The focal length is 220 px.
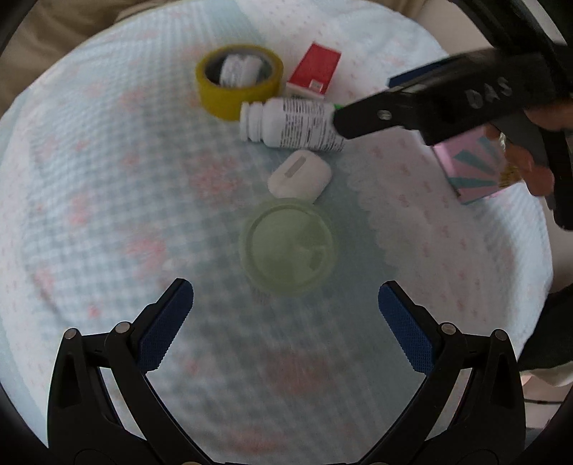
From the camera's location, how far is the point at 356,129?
100 millimetres

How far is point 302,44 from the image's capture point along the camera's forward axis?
25.8 centimetres

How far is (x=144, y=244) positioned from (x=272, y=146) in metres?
0.14

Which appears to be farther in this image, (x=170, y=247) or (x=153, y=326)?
(x=170, y=247)

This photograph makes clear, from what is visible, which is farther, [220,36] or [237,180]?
[220,36]

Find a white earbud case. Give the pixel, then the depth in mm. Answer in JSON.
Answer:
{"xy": [299, 175], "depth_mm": 178}

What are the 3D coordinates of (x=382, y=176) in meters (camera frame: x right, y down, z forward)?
(0.097, -0.045, 0.207)

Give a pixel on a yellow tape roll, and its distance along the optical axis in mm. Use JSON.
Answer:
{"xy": [239, 85], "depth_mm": 178}

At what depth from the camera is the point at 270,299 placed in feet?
0.52

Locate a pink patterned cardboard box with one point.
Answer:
(476, 167)

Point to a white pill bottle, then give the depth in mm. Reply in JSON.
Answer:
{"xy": [292, 124], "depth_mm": 177}

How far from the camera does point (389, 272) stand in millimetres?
178

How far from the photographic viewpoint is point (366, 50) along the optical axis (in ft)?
0.93

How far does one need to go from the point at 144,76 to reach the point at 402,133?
34.8 centimetres

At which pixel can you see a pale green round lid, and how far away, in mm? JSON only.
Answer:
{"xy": [288, 248], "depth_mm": 165}

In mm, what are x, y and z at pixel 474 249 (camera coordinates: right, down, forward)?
(236, 37, 202)

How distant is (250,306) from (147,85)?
0.28m

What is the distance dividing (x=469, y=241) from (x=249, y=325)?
0.27 meters

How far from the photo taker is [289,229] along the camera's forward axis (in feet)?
0.55

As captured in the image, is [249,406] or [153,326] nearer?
[153,326]

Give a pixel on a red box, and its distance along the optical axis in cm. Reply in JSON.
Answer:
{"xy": [314, 73], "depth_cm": 19.2}

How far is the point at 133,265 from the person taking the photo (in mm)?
147

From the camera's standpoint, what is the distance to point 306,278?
16.2cm
